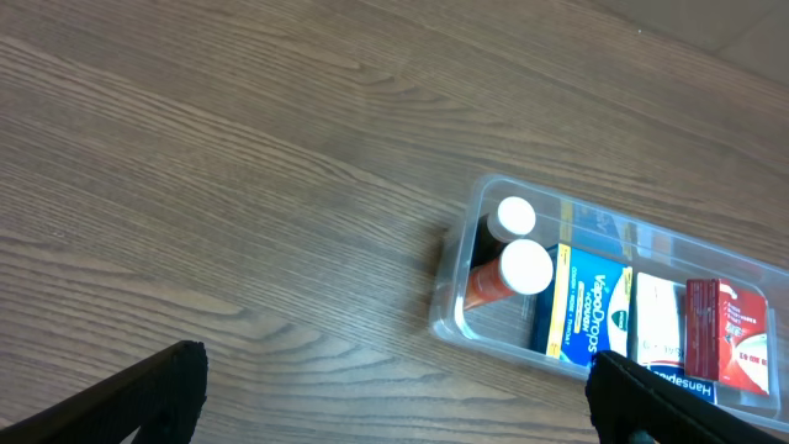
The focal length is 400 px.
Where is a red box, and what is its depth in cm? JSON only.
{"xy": [724, 308], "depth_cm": 34.1}
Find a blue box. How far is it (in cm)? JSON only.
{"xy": [582, 313], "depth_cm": 35.9}
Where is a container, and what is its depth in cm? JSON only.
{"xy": [614, 233], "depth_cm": 34.3}
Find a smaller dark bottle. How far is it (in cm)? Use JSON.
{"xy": [506, 223], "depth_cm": 28.1}
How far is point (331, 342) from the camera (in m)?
0.340
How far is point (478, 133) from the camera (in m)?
0.444
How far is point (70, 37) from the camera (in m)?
0.377
